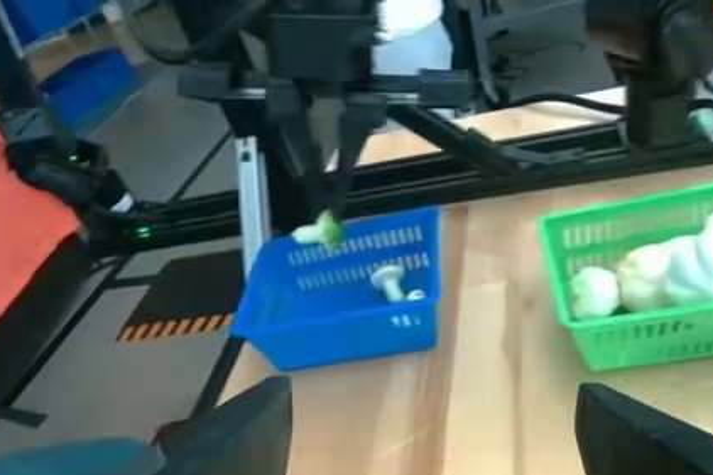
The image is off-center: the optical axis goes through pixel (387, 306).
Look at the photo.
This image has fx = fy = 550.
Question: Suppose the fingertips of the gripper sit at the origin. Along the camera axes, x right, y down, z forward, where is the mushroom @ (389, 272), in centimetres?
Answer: (-1.0, -4.6, 33.7)

